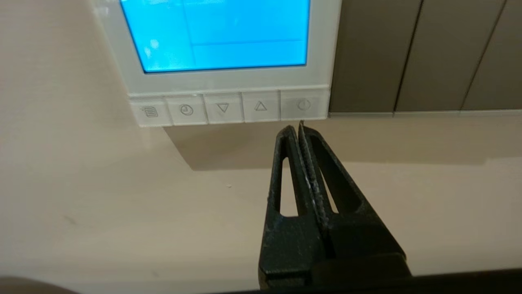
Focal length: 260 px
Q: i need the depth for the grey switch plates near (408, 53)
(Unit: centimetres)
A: About 9.8 cm.
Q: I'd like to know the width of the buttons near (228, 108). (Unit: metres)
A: About 0.016 m, judging by the image.
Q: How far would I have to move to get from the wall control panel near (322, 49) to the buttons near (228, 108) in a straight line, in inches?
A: My estimate is 1.7 in.
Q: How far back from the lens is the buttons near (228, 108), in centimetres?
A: 11.1 cm or so.
